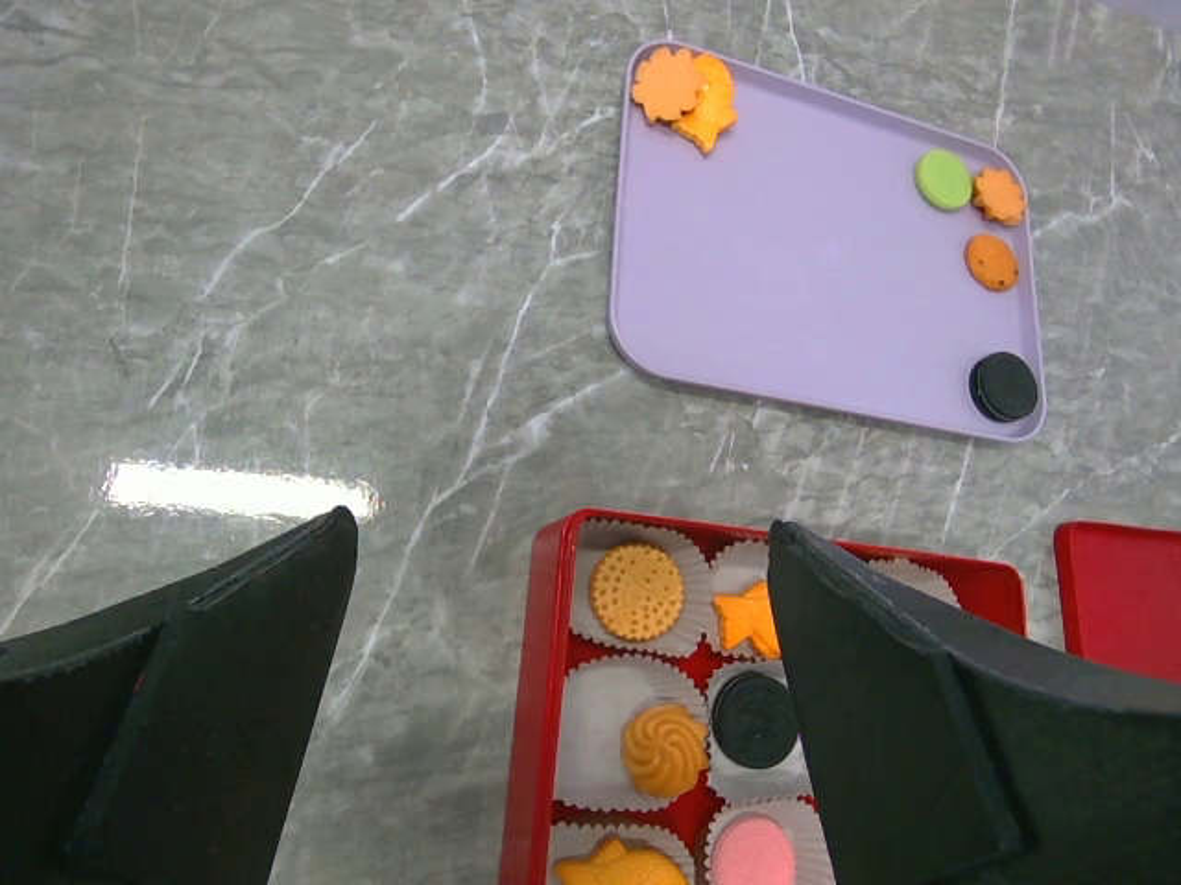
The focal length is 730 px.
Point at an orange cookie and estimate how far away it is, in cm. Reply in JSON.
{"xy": [637, 589], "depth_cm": 35.6}
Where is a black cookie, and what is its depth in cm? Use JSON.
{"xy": [757, 732], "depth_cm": 36.0}
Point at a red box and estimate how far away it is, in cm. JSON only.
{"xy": [990, 589], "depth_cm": 38.4}
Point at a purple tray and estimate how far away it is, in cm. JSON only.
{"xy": [785, 268], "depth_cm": 44.5}
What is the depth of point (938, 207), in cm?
49.1
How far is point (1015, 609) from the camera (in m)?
0.372
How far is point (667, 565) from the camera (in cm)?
36.2
